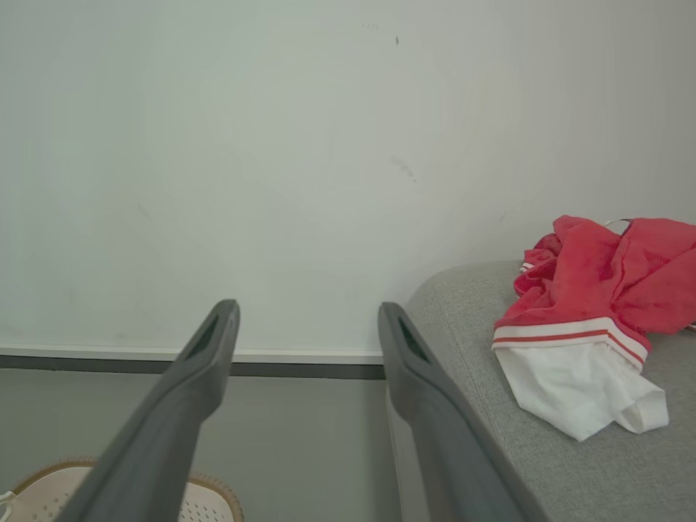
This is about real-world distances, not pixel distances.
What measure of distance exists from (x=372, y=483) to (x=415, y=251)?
384 millimetres

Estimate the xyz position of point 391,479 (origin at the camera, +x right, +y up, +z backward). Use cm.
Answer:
(7.0, -35.3, -54.5)

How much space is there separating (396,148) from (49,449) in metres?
0.794

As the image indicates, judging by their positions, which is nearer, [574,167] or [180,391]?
[180,391]

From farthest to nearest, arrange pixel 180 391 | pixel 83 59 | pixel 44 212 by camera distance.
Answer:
pixel 44 212 → pixel 83 59 → pixel 180 391

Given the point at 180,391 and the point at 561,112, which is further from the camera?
the point at 561,112

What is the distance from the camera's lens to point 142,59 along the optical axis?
480 millimetres

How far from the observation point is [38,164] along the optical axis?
0.534 meters

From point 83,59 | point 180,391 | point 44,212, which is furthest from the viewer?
point 44,212

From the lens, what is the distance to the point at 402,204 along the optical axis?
0.578 metres

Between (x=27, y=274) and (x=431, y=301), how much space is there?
753 millimetres

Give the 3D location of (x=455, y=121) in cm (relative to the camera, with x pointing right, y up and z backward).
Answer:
(15.0, 19.7, -52.7)

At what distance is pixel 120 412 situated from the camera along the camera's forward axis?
62.9 cm

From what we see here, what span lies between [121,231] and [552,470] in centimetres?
67.1

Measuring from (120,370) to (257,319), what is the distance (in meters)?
0.362

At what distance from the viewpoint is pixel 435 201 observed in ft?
1.893

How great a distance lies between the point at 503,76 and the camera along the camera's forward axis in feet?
1.653

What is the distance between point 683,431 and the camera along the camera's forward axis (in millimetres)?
222

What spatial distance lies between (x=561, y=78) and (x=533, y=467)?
0.498 metres

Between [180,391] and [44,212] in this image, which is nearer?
[180,391]

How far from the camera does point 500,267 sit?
453mm

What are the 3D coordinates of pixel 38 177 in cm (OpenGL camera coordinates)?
(-52.0, 14.4, -54.2)

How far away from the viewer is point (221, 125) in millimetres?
520
